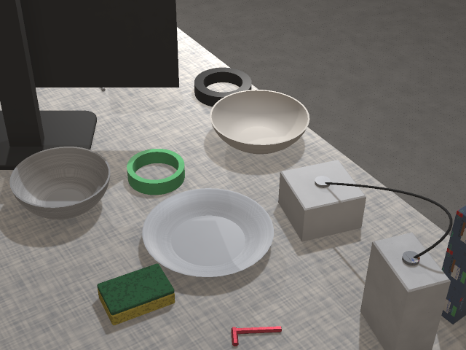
From this vantage point, how far off is the sponge at (135, 294) in cm? Round it.

Roughly 98 centimeters from the viewpoint.

I need to know if the spot at pixel (406, 310) is closer than 200 centimeters to the camera. Return a boolean.

true

Check whether the spot at pixel (403, 325) lies at a greater depth than the plate at (207, 232). Return a boolean.

false

What's the camera's distance to the spot at pixel (421, 76) in cm? Round it.

I'd say 279 centimeters.

Please tell me the depth of the spot at pixel (25, 63) as seen from the camera. Answer in cm. Round it.

About 117 centimeters from the camera.

